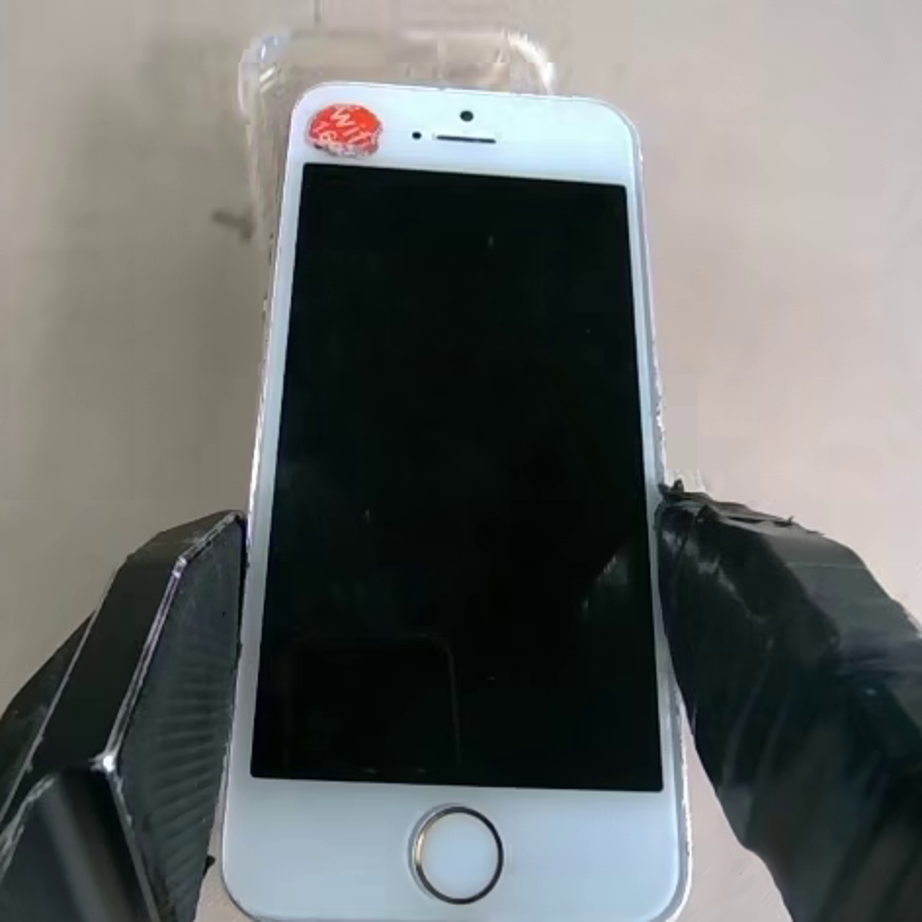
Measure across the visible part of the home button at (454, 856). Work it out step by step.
True span ~ 1.1 cm
Edges: (411, 856), (502, 856)
Span in the image = 502 - 411 = 91 px
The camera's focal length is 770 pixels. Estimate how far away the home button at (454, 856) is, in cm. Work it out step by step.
Distance = focal length * true span / span in the image = 770 * 1.1 / 91 = 9.3 cm
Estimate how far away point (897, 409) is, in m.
0.146
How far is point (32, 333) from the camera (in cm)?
13.2
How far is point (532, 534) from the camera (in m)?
0.101
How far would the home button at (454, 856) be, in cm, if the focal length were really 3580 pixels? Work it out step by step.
Distance = focal length * true span / span in the image = 3580 * 1.1 / 91 = 43.3 cm
